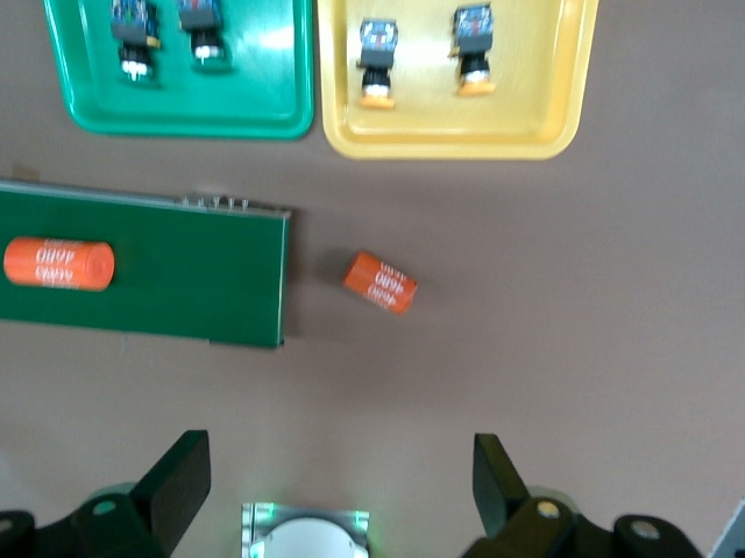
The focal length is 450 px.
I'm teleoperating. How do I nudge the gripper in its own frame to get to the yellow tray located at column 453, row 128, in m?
right 0.099, up 0.187, forward 0.350
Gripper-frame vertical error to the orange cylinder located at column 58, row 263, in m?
up 0.045
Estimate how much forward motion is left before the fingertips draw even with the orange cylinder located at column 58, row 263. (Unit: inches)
11.1
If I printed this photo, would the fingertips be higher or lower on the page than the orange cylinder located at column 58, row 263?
Lower.
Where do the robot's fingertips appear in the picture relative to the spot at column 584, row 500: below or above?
Above.
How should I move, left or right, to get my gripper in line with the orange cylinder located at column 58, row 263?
left
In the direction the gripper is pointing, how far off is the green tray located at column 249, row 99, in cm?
34.2
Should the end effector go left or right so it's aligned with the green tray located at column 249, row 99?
left
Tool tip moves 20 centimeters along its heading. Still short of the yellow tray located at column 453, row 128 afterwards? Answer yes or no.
Yes.
